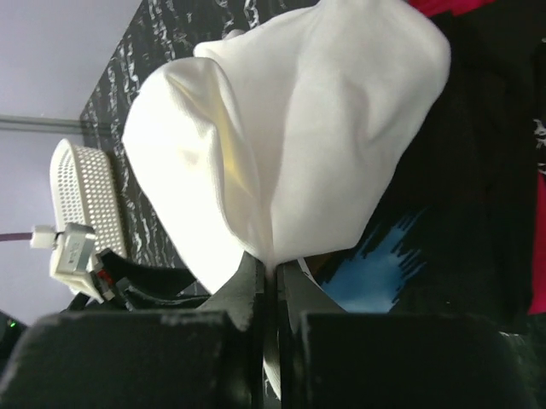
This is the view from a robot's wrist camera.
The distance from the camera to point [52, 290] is 0.817m.
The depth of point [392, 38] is 0.139m.
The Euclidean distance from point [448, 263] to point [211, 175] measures 0.155m.
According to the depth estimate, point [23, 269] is 0.792m from the camera.
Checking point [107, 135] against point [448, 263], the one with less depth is point [448, 263].
